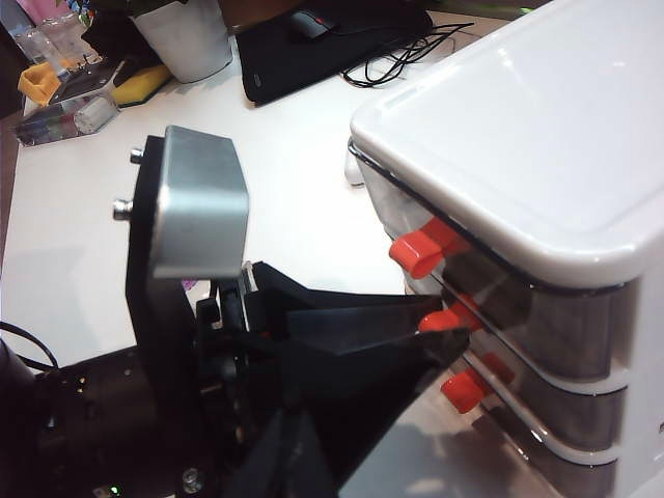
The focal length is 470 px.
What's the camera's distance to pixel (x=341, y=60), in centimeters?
65.5 cm
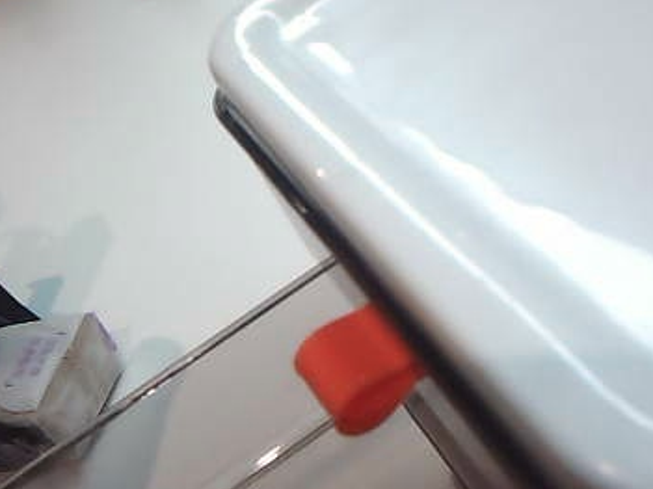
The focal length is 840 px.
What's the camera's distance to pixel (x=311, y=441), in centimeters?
28.3 cm
